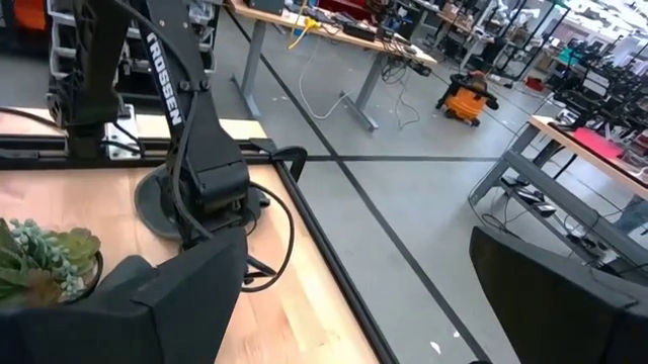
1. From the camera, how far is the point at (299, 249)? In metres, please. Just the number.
0.62
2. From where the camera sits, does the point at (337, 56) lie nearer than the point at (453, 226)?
nope
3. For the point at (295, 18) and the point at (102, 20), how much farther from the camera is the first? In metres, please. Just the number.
1.86
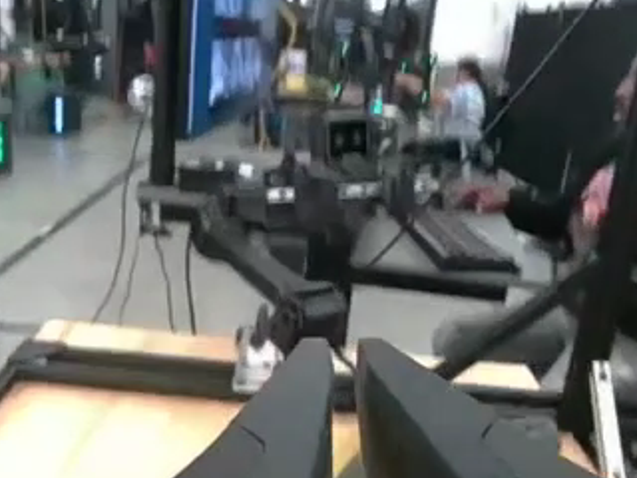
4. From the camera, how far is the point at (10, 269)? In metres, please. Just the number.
3.11
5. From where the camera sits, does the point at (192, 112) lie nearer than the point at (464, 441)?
nope
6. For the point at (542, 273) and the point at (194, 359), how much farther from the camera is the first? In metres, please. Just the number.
0.35
